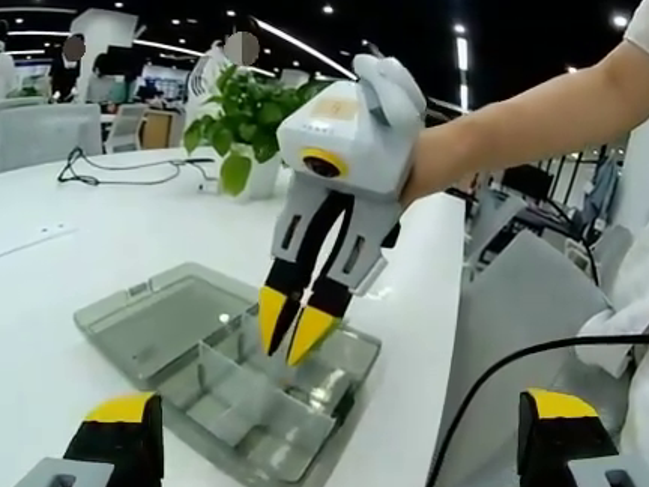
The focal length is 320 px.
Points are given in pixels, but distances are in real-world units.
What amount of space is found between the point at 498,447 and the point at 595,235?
287.9cm

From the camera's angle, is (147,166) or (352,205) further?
(147,166)

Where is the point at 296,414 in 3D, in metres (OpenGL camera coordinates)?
(-0.019, -0.109, -0.182)

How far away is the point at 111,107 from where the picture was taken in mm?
2739

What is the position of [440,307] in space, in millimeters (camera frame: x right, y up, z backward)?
(176, -96, -449)

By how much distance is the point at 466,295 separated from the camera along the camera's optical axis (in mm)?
500

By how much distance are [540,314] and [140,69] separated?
4.15m

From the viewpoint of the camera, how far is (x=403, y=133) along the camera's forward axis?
160mm

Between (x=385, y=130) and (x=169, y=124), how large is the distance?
4.67m

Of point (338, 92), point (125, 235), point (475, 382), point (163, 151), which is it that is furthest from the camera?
point (163, 151)

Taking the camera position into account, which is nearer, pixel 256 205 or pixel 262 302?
pixel 262 302

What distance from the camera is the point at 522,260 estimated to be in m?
0.40

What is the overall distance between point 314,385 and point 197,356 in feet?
0.35

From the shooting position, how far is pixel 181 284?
31.6 centimetres

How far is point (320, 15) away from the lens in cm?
385.7

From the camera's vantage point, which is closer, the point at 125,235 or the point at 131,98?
the point at 125,235

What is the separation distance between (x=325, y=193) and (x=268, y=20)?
5385mm

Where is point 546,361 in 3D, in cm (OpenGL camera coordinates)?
(19.0, -9.9, -20.8)

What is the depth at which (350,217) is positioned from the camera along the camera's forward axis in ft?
0.70

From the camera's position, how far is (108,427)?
0.06m

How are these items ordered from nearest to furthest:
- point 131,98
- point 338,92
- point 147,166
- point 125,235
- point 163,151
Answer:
1. point 338,92
2. point 125,235
3. point 147,166
4. point 163,151
5. point 131,98

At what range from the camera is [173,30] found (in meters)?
4.06

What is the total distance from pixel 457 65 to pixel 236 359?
5.33 meters
